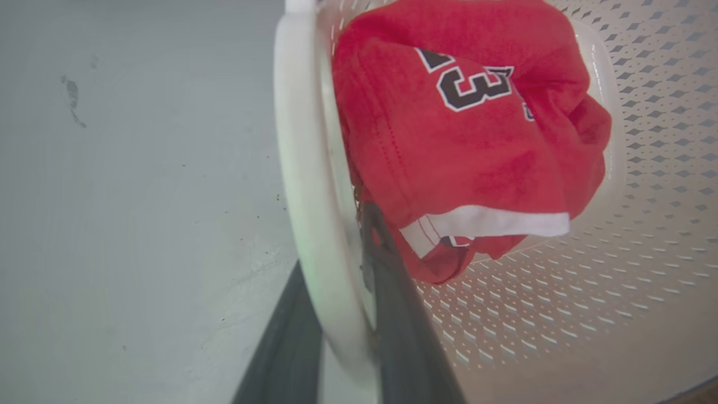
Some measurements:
Work out how far the point at (228, 155) is from the point at (222, 119). Use centimetres.
3 centimetres
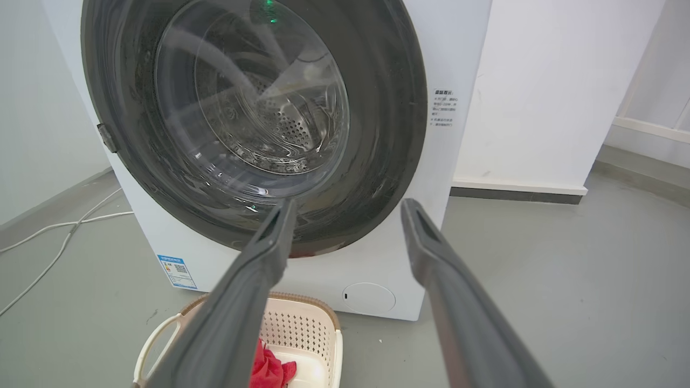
Work out how far the point at (606, 323) is from the point at (176, 141).
[1] 101 centimetres
[2] 161 centimetres
[1]
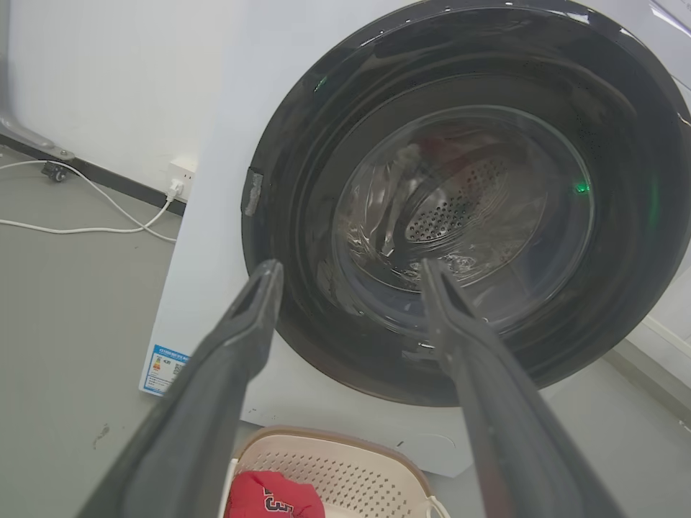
Work out how far the point at (507, 276) is from the point at (441, 162).
[1] 20 centimetres
[2] 42 centimetres
[1]
